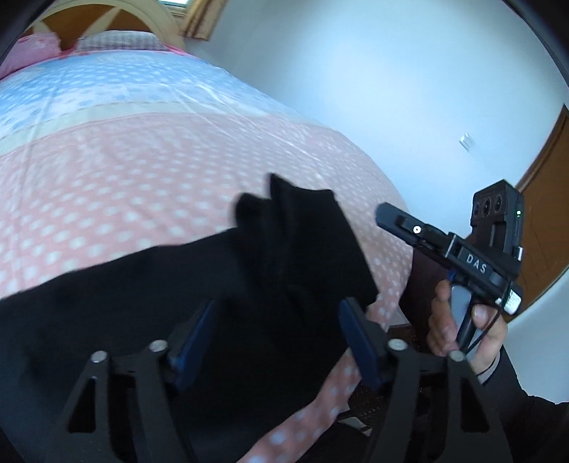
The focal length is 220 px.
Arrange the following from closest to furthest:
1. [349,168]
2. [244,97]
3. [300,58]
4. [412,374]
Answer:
1. [412,374]
2. [349,168]
3. [244,97]
4. [300,58]

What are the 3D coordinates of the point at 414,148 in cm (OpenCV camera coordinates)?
(78.2, -50.7, 110.1)

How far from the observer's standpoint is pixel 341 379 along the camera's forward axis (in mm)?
156

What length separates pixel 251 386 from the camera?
0.355 ft

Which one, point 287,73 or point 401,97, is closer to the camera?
point 401,97

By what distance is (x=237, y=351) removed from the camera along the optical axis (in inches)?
4.67

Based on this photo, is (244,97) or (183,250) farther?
(244,97)

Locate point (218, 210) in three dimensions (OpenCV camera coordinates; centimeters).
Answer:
(-5.9, -2.0, 19.4)

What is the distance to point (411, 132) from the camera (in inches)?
42.55

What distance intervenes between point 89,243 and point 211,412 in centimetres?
14.0

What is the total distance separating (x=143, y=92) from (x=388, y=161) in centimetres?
131.1

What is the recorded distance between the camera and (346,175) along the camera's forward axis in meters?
0.405

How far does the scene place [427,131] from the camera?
40.02 inches

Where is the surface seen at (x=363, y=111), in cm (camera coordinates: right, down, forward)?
(51.7, -78.4, 122.9)

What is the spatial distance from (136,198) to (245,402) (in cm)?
17.8

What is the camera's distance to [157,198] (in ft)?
0.560

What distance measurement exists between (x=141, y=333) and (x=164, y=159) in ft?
0.615

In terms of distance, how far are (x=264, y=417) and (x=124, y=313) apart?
105 millimetres

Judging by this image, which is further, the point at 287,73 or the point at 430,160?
the point at 287,73

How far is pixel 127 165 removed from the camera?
181 millimetres

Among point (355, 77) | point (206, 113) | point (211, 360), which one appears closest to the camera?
point (211, 360)

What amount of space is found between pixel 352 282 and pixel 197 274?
0.466 feet

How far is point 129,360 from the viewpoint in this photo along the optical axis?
0.059 m
